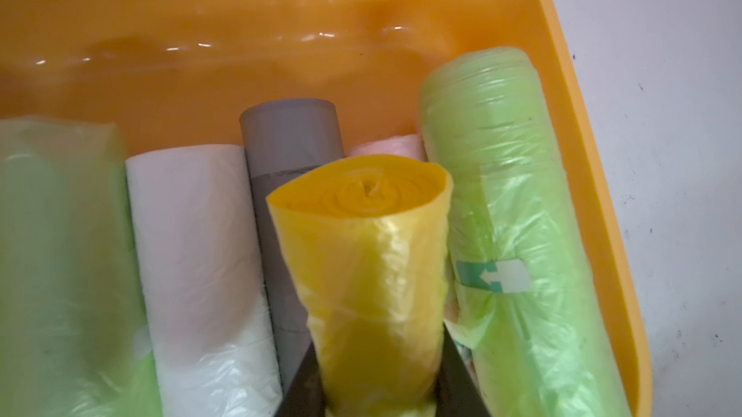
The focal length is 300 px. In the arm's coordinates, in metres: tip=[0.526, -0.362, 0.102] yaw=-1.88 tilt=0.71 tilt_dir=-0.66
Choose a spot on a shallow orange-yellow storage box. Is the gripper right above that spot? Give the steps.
Shallow orange-yellow storage box: pixel (144, 15)
Spot straight below the gripper: (373, 340)
Gap right in the image ≈ -0.093 m
Gap up in the image ≈ 0.119 m
Image right, in the arm's axes = (cos(yaw), sin(yaw)) = (cos(-1.88), sin(-1.88)) = (-0.304, -0.953)
Image up, in the arm's axes = (-sin(yaw), cos(yaw)) = (0.953, -0.304)
Move = gap right · image right + gap up · image up = -0.093 · (-0.304, -0.953) + 0.119 · (0.953, -0.304) = (0.142, 0.052) m
Target = tip + move = (0.526, -0.362) + (0.142, 0.052) = (0.668, -0.310) m
Length of the move = √(0.142² + 0.052²) = 0.151 m
Lined up (within 0.02 m)? 0.151 ≥ 0.02, so no
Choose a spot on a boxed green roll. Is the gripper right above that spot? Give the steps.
Boxed green roll: pixel (530, 328)
Spot straight below the gripper: (373, 340)
Gap right in the image ≈ 0.053 m
Gap up in the image ≈ 0.001 m
Image right, in the arm's axes = (cos(yaw), sin(yaw)) = (cos(-1.88), sin(-1.88)) = (-0.304, -0.953)
Image up, in the arm's axes = (-sin(yaw), cos(yaw)) = (0.953, -0.304)
Move = gap right · image right + gap up · image up = 0.053 · (-0.304, -0.953) + 0.001 · (0.953, -0.304) = (-0.015, -0.051) m
Target = tip + move = (0.526, -0.362) + (-0.015, -0.051) = (0.511, -0.413) m
Length of the move = √((-0.015)² + (-0.051)²) = 0.053 m
Lined up (within 0.02 m)? 0.053 ≥ 0.02, so no
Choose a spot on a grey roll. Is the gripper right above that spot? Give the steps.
Grey roll: pixel (292, 140)
Spot straight below the gripper: (373, 340)
Gap right in the image ≈ -0.026 m
Gap up in the image ≈ 0.066 m
Image right, in the arm's axes = (cos(yaw), sin(yaw)) = (cos(-1.88), sin(-1.88)) = (-0.304, -0.953)
Image up, in the arm's axes = (-sin(yaw), cos(yaw)) = (0.953, -0.304)
Move = gap right · image right + gap up · image up = -0.026 · (-0.304, -0.953) + 0.066 · (0.953, -0.304) = (0.071, 0.005) m
Target = tip + move = (0.526, -0.362) + (0.071, 0.005) = (0.597, -0.357) m
Length of the move = √(0.071² + 0.005²) = 0.071 m
Lined up (within 0.02 m)? 0.071 ≥ 0.02, so no
